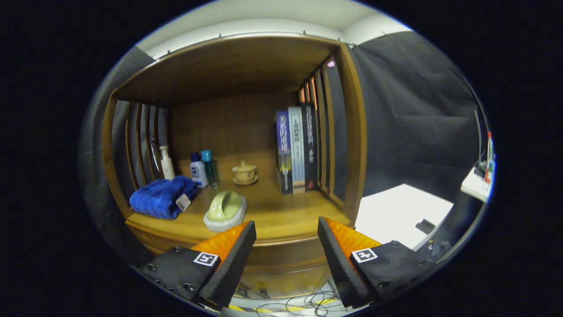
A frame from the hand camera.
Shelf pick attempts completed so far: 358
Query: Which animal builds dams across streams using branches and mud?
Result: Beavers build dams across streams using branches and mud.
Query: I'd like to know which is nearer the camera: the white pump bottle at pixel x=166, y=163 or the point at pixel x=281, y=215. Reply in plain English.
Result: Pretty sure it's the point at pixel x=281, y=215.
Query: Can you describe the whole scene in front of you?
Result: I'm looking into a wooden shelf unit with slatted sides, with dark sheeting hung around it. On the shelf are a folded blue cloth, a few bottles, a small cup on a saucer, a pale green and white item with a handle, and some upright books. My two gripper fingers reach in from the bottom, and there are loose cables on the floor below.
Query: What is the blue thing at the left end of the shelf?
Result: A folded blue cloth, perhaps a towel
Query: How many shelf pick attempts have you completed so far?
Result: I have completed 358 shelf pick attempts so far.
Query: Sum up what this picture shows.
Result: It shows a wooden shelf holding books, bottles, a cup and saucer and a blue cloth, with my gripper fingers in front of it.
